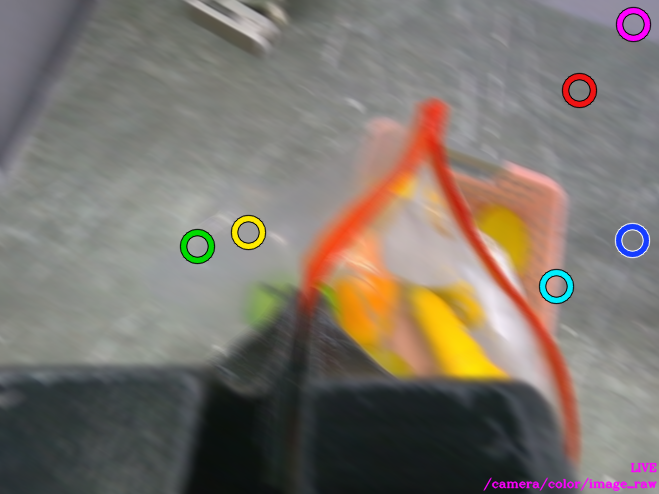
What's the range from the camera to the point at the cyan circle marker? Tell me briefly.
48.3 centimeters, roughly.
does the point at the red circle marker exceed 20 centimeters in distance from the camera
yes
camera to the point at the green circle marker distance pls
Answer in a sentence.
Its depth is about 41.8 centimeters.
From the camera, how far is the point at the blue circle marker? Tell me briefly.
52.3 centimeters from the camera.
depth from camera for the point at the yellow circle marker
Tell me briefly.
Close to 43.2 centimeters.
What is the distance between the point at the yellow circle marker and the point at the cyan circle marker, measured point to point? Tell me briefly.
roughly 36.1 centimeters
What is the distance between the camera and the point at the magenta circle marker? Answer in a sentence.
The camera is 62.0 centimeters from the point at the magenta circle marker.
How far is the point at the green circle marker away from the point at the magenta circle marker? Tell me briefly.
Somewhere around 70.7 centimeters.
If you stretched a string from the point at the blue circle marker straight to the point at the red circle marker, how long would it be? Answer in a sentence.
That's roughly 22.2 centimeters.
